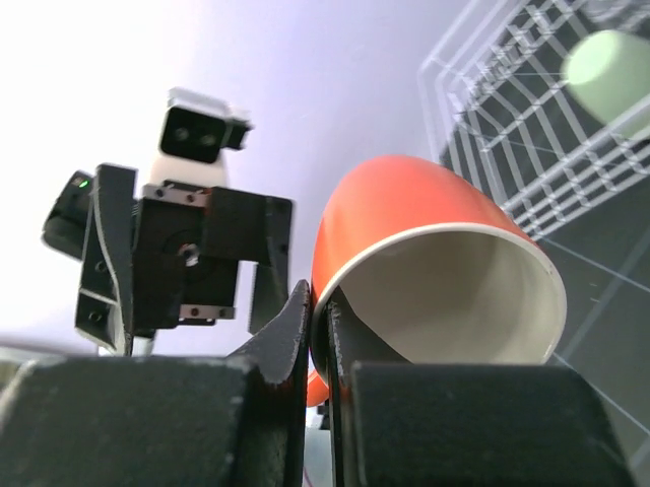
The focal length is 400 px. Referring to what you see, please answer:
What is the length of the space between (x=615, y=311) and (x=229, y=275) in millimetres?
381

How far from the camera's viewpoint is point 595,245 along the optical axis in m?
0.437

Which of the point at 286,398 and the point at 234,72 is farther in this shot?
the point at 234,72

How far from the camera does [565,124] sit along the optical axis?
52.7cm

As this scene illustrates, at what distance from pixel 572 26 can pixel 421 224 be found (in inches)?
25.00

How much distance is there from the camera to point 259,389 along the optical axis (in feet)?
0.143

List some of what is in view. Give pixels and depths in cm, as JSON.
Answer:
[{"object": "green cup", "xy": [609, 63], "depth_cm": 36.0}]

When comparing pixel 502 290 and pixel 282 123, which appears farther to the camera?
pixel 282 123

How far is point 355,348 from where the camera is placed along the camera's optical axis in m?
0.086

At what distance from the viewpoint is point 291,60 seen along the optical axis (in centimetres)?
69.9

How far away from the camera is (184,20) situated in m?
0.642

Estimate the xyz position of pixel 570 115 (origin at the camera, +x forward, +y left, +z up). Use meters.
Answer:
(0.523, -0.324, 0.170)

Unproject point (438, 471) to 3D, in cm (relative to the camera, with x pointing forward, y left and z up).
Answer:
(2.9, -0.8, -1.7)

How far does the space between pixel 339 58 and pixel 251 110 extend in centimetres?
18.5

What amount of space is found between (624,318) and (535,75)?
1.298 feet

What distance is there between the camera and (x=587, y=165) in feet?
1.561

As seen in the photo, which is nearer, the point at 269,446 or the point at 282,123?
the point at 269,446

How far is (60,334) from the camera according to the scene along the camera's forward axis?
30.78 inches
